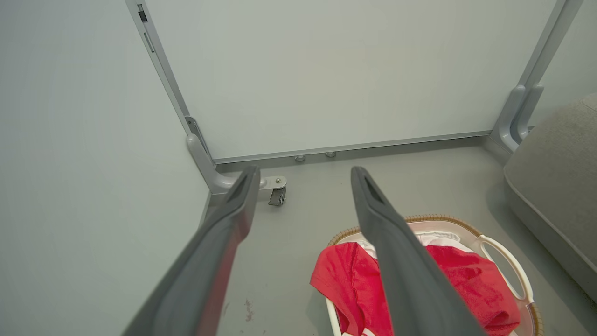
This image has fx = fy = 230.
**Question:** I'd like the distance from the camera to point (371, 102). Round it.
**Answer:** 63 centimetres

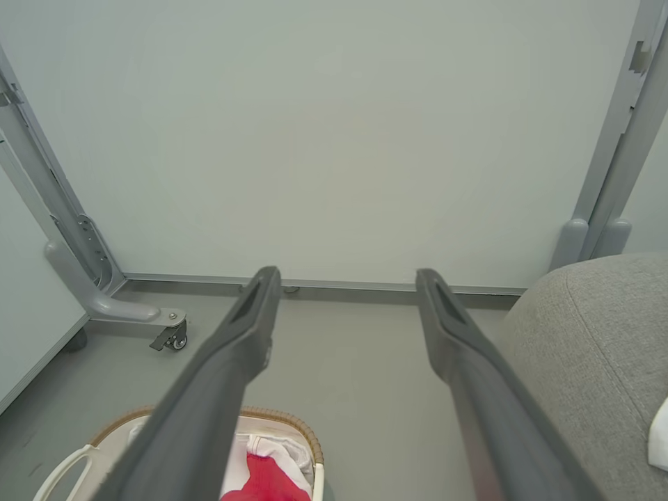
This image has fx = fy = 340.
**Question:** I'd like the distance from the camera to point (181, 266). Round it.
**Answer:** 76 centimetres

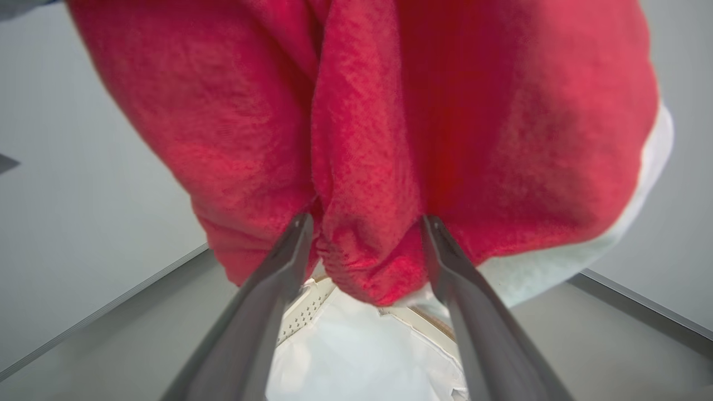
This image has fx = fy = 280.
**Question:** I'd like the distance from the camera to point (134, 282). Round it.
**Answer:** 49 centimetres

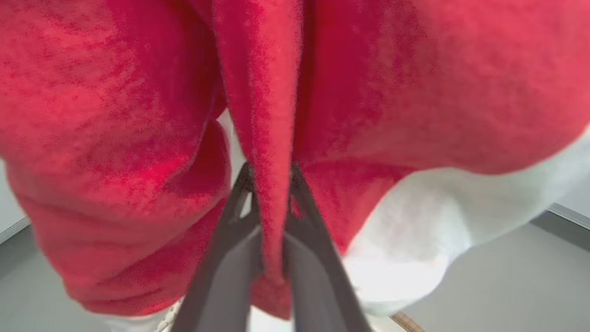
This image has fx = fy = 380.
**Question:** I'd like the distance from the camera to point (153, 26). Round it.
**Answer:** 8 centimetres

